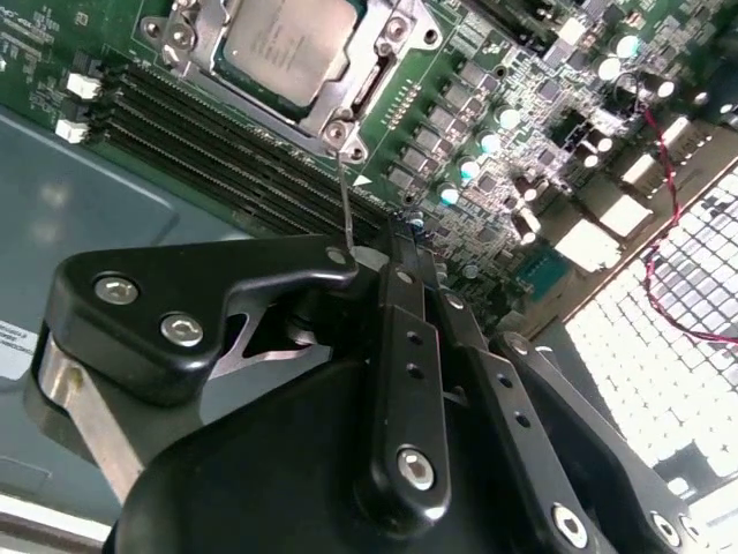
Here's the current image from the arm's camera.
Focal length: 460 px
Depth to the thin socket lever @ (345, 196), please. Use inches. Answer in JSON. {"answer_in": 8.3}
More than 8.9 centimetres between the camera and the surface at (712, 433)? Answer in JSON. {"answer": true}
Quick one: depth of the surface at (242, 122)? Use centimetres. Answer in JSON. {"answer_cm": 19.7}
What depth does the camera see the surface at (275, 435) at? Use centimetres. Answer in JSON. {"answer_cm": 6.6}
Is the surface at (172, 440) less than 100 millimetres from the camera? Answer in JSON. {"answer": true}
